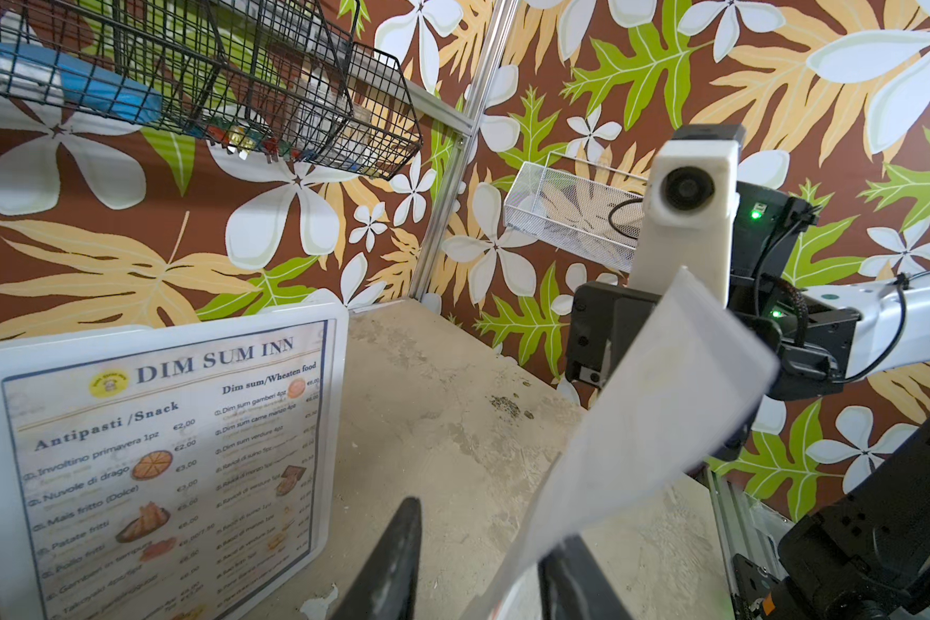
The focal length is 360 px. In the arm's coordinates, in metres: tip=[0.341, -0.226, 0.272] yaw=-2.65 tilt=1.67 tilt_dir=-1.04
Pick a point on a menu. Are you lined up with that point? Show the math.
Menu: at (166, 445)
Where the gripper would land if lowered straight down: below the image
Offset right in the image ~ -0.141 m
Offset up in the image ~ 0.080 m
Image right, in the arm's axes = (cos(yaw), sin(yaw)) = (cos(-2.65), sin(-2.65)) = (-0.882, -0.472)
Image up, in the arm's axes = (-sin(yaw), cos(yaw)) = (0.472, -0.882)
Move = offset right * image right + offset up * image up = -0.141 * (-0.882, -0.472) + 0.080 * (0.472, -0.882) = (0.162, -0.004) m
Goal = tip + move = (0.341, -0.226) + (0.162, -0.004) = (0.503, -0.230) m
Length of the move = sqrt(0.162**2 + (-0.004)**2) = 0.162 m
Lined up (within 0.02 m)? 0.162 >= 0.02, so no
